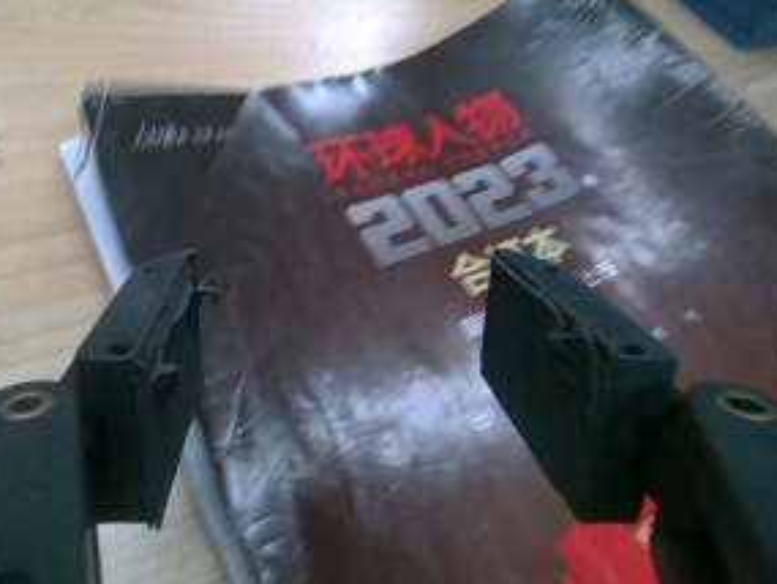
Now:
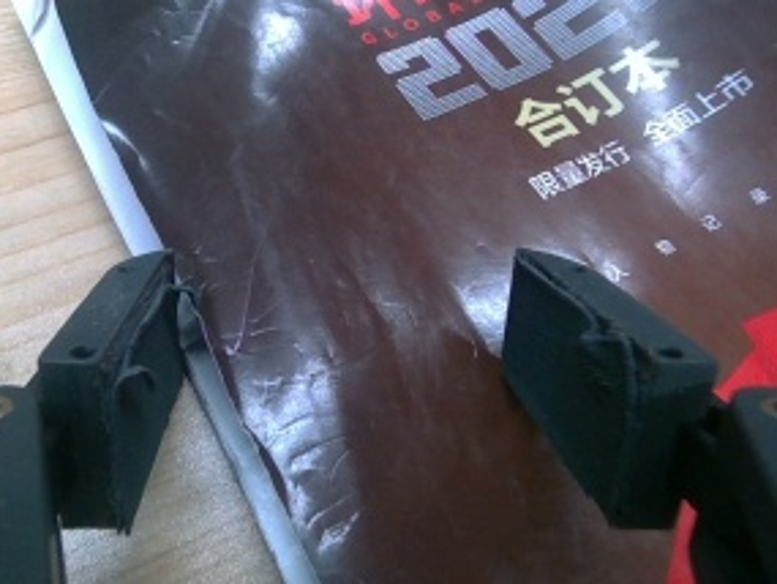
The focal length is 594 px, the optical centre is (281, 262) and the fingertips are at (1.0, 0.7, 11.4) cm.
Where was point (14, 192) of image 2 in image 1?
[52, 303]
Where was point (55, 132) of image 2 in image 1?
[87, 254]
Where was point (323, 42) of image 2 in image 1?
[304, 193]
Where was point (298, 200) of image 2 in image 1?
[277, 334]
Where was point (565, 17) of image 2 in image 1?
[491, 198]
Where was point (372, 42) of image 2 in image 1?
[344, 196]
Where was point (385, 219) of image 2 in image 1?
[345, 350]
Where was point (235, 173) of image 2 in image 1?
[231, 309]
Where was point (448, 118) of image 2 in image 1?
[401, 266]
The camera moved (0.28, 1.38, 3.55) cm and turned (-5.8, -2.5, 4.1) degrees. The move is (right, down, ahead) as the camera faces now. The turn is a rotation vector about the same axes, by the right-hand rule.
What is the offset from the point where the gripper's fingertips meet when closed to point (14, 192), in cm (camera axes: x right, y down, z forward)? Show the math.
Match in image 1: (52, 303)
Lens distortion: small
Without the rotation = (52, 303) rotated by (5.8, 2.5, -4.1) degrees = (83, 258)
Disparity in x = 83 - 14 = 69 px
Pixels from centre = 83 - 281 = -198 px
Depth = (focal length · move right - pixels from centre · move ahead) / disparity = (594 · 0.28 - (-198) · 3.55) / 69 = (166.32 - (-702.9)) / 69 = 869.22 / 69 = 12.6 cm
Right of the camera = (x - centre x) · depth / focal length = (14 - 281) · 12.6 / 594 = -5.7 cm
Down from the camera = (y - centre y) · depth / focal length = (192 - 262) · 12.6 / 594 = -1.5 cm
Offset = (right, down, depth) - fingertips = (-5.7, -1.5, 12.6) - (1.0, 0.7, 11.4) = (-6.7, -2.2, 1.2) cm
Between the fingers? no
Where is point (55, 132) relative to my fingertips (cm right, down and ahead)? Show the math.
Match in image 1: (87, 254)
Lens distortion: small
Without the rotation = (87, 254) rotated by (5.8, 2.5, -4.1) degrees = (112, 207)
Disparity in y = 207 - 132 = 75 px
Pixels from centre = 207 - 262 = -55 px
Depth = (focal length · move down - pixels from centre · move ahead) / disparity = (594 · 1.38 - (-55) · 3.55) / 75 = (819.72 - (-195.25)) / 75 = 1014.97 / 75 = 13.5 cm
Right of the camera = (x - centre x) · depth / focal length = (55 - 281) · 13.5 / 594 = -5.1 cm
Down from the camera = (y - centre y) · depth / focal length = (132 - 262) · 13.5 / 594 = -3.0 cm
Offset = (right, down, depth) - fingertips = (-5.1, -3.0, 13.5) - (1.0, 0.7, 11.4) = (-6.1, -3.7, 2.1) cm
Between the fingers? no
